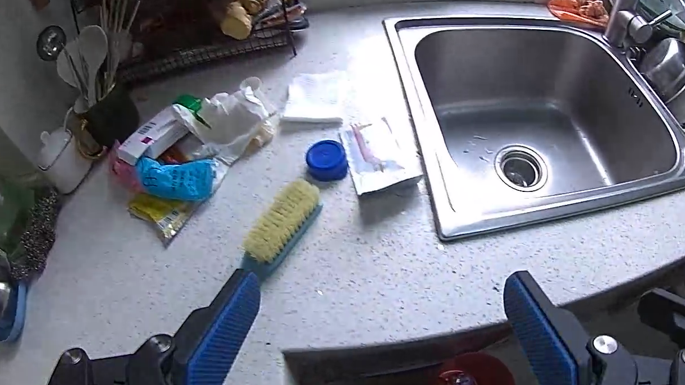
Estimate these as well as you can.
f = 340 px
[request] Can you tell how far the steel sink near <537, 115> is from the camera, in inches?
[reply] ~25 in
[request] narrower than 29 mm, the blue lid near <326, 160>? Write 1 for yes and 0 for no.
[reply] 0
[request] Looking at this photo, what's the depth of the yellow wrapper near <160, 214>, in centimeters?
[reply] ~31 cm
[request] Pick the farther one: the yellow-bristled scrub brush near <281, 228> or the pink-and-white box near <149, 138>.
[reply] The pink-and-white box
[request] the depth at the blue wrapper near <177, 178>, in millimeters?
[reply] ~314 mm
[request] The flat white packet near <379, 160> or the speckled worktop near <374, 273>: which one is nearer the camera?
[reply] The speckled worktop
